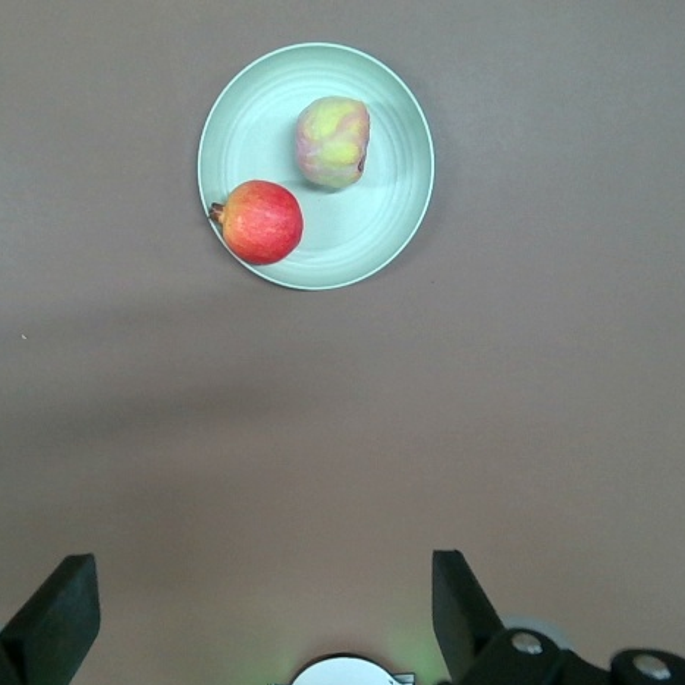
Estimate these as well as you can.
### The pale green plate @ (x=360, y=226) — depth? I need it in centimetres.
56.9 centimetres from the camera.

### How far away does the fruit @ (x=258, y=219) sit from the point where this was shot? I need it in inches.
19.8 inches or so.

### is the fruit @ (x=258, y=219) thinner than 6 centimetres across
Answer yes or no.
No.

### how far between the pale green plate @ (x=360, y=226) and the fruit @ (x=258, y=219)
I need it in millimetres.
approx 117 millimetres

